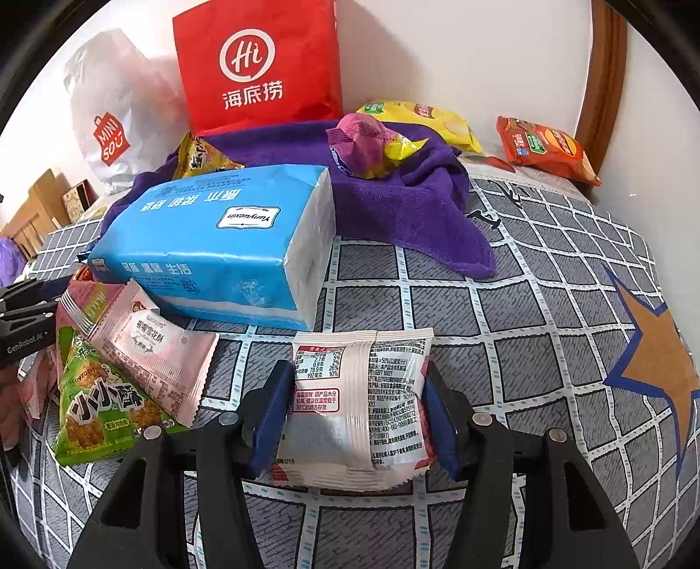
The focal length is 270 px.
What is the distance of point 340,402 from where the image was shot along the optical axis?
0.099m

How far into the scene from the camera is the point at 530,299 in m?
0.142

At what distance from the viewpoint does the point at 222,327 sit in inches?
5.48

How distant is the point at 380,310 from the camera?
0.147 metres

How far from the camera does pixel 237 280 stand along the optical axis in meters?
0.105

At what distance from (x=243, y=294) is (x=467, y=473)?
0.361ft

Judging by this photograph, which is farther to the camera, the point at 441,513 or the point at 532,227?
the point at 532,227

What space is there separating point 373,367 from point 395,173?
19.1 cm

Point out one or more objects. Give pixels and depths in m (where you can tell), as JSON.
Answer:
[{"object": "white snack packet", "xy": [357, 403], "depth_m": 0.098}, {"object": "blue tissue pack", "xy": [219, 237], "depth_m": 0.102}, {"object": "pink packet", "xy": [140, 346], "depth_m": 0.105}, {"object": "green snack bag", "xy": [94, 416]}]

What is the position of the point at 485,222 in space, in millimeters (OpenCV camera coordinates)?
(105, -62, 194)

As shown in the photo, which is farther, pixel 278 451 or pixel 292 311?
pixel 292 311

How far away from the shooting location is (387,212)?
167mm

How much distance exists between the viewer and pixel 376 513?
0.081m

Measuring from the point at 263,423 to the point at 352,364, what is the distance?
0.044 m

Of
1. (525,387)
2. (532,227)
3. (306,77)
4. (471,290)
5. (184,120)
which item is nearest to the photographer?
(525,387)

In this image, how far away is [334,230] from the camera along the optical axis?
0.178 meters

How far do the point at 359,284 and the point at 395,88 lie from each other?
0.382 metres

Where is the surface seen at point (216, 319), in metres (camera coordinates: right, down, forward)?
(-0.079, 0.012, 0.139)
